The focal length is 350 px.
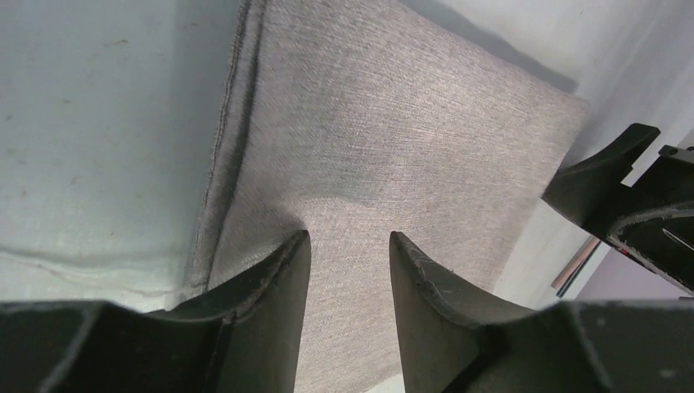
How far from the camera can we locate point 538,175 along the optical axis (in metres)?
0.256

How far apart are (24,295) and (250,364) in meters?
0.077

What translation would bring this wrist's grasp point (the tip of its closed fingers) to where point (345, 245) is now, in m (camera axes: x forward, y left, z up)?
(0.021, 0.000, -0.005)

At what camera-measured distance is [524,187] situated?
0.833 feet

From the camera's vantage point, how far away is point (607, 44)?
24.6 cm

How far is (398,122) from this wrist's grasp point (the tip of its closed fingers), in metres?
0.055

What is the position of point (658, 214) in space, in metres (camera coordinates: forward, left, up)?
(0.214, -0.190, -0.010)

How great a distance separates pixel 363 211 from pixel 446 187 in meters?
0.058

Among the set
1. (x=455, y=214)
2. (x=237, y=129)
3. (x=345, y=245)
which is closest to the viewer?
(x=237, y=129)

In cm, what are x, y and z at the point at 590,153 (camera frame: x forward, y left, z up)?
(33.8, -23.4, 4.3)

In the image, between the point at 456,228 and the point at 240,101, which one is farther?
the point at 456,228

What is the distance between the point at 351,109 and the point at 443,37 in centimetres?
5.0

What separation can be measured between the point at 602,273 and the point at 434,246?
72.1cm

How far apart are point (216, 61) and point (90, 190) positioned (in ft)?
0.162

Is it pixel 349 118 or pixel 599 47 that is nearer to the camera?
pixel 349 118

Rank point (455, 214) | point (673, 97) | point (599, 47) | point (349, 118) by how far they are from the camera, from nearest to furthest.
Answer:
point (349, 118), point (455, 214), point (599, 47), point (673, 97)

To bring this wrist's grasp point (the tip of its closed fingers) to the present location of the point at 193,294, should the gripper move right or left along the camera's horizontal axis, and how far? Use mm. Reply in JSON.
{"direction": "left", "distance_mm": 57}

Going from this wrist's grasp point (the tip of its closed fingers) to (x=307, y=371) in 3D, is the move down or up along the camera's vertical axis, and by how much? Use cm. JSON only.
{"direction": "down", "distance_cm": 8.5}

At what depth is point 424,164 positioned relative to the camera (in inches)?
6.88

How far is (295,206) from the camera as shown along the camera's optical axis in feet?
0.458

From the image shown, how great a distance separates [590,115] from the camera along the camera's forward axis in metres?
0.291

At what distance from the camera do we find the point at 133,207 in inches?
4.12

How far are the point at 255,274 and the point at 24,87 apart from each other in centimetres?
6.8

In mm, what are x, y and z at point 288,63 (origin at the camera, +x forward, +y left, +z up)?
(109, 19, 42)

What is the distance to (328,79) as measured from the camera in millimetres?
120

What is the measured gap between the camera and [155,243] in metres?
0.114

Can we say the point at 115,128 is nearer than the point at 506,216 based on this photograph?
Yes
